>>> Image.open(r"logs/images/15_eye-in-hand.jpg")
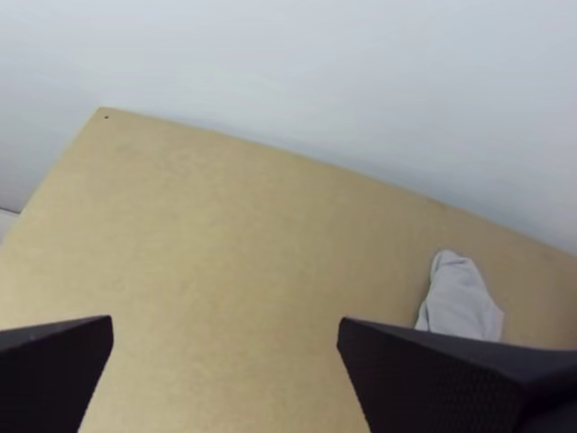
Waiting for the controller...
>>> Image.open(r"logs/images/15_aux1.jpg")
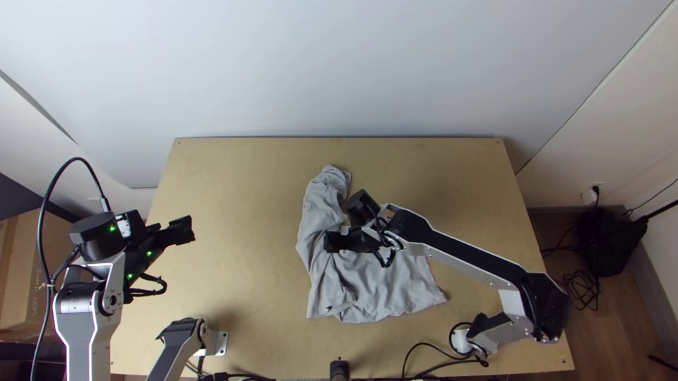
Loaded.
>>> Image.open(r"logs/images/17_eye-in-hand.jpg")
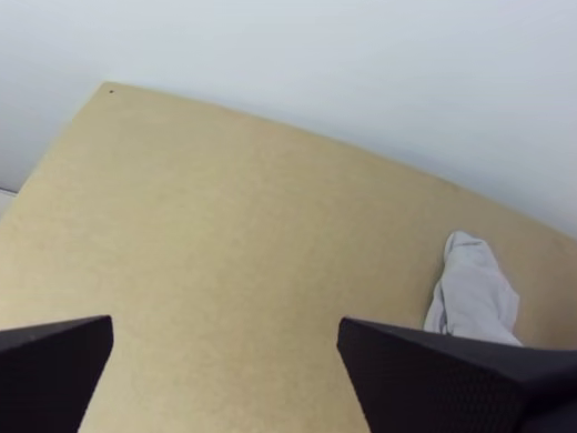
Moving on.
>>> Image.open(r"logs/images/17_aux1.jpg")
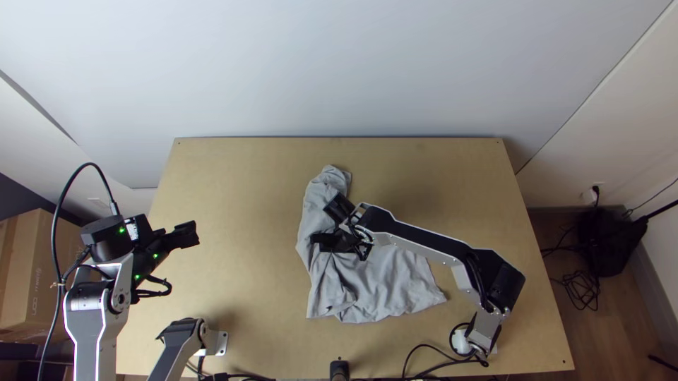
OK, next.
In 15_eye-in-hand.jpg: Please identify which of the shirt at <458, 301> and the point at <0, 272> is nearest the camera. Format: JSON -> {"result": "point at <0, 272>"}
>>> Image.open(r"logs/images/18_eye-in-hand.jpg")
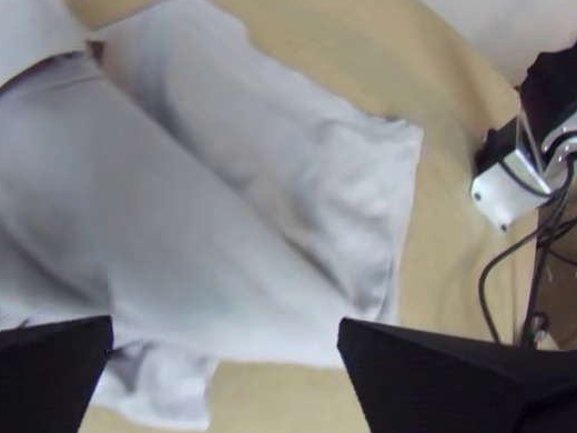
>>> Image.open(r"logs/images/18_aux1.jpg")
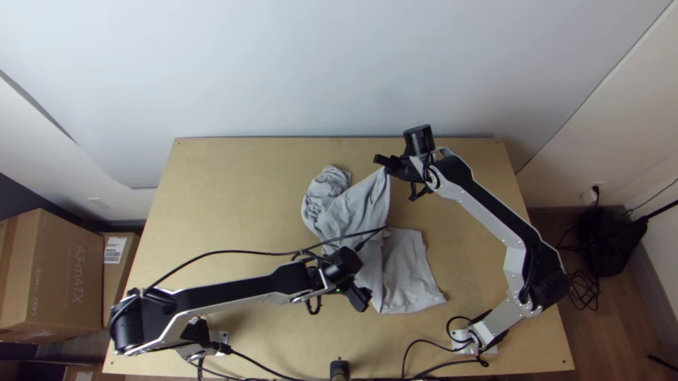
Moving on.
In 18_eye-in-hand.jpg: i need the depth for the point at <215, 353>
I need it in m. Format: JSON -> {"result_m": 0.170}
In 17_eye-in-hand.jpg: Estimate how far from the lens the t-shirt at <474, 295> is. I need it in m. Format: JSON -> {"result_m": 0.403}
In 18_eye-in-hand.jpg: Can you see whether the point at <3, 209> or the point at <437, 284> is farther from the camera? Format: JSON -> {"result": "point at <437, 284>"}
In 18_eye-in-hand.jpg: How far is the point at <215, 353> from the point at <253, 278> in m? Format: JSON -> {"result_m": 0.041}
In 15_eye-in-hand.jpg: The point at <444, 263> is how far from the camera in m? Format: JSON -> {"result_m": 0.515}
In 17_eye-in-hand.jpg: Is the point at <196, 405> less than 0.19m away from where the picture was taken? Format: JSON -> {"result": false}
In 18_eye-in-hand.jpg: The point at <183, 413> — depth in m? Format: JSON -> {"result_m": 0.155}
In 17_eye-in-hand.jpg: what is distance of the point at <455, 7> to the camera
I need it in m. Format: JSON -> {"result_m": 0.434}
